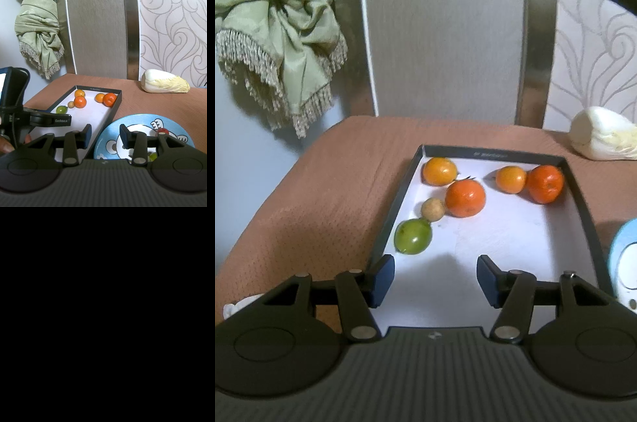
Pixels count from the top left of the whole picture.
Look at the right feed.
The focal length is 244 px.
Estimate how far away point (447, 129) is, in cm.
38.9
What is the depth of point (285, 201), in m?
0.270
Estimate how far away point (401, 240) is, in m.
0.197
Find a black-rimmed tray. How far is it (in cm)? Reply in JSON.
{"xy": [584, 207], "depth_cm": 19.7}
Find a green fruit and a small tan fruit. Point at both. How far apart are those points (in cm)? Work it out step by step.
Green fruit: at (413, 236), depth ≈ 19.7 cm
Small tan fruit: at (433, 209), depth ≈ 22.7 cm
Offset in the image plane ≈ 2.7 cm
Depth offset = 22.7 − 19.7 = 3.0 cm
Straight-line distance = √(offset in the image plane² + depth offset²) = √(2.7² + 3.0²) = 4.0 cm
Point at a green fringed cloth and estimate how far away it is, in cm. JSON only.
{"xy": [280, 55], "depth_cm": 24.6}
